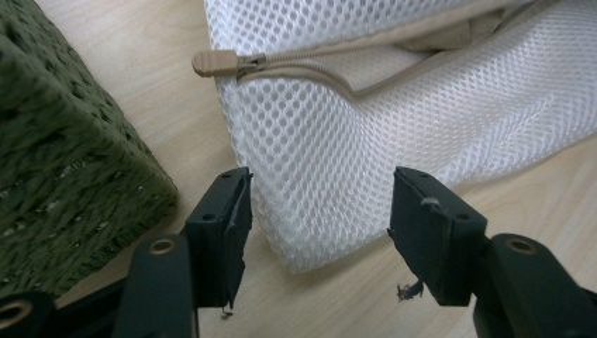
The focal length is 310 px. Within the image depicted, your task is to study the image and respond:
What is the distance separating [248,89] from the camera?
9.9cm

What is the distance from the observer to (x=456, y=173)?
0.13 meters

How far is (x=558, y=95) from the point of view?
156mm

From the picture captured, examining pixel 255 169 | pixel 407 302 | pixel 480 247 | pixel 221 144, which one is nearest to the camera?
pixel 480 247

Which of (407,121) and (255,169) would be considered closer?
(255,169)

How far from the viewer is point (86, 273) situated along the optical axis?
117 mm

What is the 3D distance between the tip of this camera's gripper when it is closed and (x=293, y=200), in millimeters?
17

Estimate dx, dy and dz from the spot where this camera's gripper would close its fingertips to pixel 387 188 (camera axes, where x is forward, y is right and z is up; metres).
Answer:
(0.010, 0.026, -0.001)

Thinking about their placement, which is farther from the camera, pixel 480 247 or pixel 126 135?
pixel 126 135

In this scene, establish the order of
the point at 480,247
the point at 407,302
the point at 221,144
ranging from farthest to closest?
the point at 221,144
the point at 407,302
the point at 480,247

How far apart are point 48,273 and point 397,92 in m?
0.16

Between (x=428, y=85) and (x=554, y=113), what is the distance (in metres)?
0.07

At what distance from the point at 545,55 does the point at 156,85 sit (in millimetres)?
209

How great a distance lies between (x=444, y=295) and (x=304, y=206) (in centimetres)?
4.8

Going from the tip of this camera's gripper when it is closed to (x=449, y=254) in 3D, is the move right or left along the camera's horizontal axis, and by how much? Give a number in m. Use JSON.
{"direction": "right", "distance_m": 0.023}

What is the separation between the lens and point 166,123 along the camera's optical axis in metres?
0.15

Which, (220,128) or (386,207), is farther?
(220,128)

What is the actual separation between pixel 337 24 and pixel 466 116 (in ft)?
0.25

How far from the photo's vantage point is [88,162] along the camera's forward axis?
0.263ft

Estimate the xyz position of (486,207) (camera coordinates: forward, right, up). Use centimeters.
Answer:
(13.8, 8.7, -1.8)

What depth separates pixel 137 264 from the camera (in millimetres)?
60

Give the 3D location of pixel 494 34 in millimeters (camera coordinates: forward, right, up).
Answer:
(163, 107, 72)

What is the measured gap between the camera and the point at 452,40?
153 mm

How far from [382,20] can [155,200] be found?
4.68 inches

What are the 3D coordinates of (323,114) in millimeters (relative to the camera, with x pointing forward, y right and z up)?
(111, 10, 20)

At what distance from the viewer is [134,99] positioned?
154mm

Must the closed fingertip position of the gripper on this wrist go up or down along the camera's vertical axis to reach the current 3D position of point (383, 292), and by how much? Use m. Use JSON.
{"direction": "down", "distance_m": 0.043}
